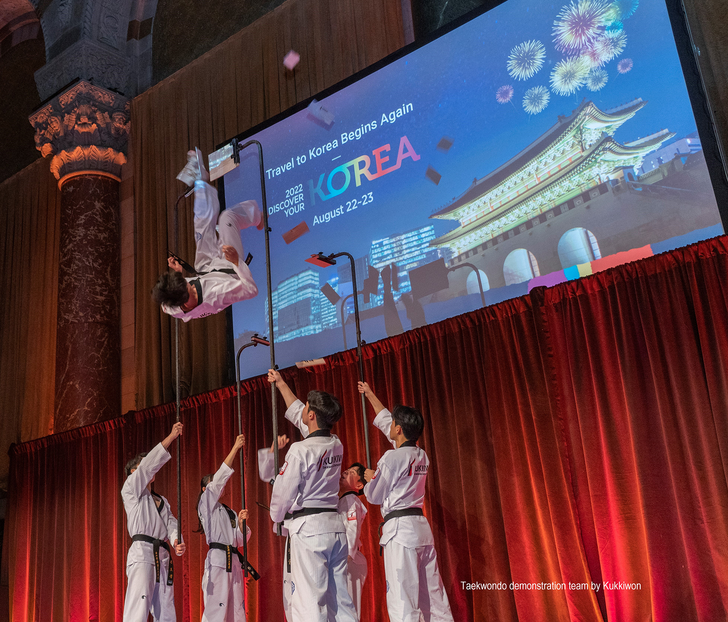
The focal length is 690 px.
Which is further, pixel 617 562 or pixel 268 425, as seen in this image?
pixel 268 425

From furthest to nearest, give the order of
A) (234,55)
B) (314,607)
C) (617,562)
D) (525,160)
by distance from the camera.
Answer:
(234,55), (525,160), (617,562), (314,607)

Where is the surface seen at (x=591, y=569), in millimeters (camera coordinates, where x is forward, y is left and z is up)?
(4133, -1359, -1541)

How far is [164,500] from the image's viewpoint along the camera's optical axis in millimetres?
5008

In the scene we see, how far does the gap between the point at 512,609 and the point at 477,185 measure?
2931 millimetres

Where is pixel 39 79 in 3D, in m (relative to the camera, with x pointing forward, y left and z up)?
(8.52, 3.99, 2.85)

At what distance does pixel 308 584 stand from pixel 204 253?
5.81 feet

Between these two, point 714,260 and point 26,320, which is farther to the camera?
point 26,320

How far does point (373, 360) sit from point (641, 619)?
2.48 m

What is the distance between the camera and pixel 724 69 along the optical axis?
187 inches

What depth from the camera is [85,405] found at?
7.26 meters

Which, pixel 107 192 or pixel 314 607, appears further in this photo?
pixel 107 192

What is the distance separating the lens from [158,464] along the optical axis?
188 inches

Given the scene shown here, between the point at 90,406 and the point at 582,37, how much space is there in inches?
229

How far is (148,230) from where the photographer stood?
25.2 feet

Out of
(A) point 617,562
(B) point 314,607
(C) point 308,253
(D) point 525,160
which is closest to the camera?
(B) point 314,607

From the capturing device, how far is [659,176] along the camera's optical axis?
4.35 meters

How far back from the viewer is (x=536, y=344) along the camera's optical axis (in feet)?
15.0

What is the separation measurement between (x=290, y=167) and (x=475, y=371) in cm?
268

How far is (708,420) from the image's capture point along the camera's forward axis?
388 centimetres

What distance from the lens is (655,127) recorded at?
14.5ft

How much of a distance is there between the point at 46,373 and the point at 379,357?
4937 millimetres

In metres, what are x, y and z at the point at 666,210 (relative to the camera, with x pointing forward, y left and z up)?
(4.32, -1.89, 0.63)
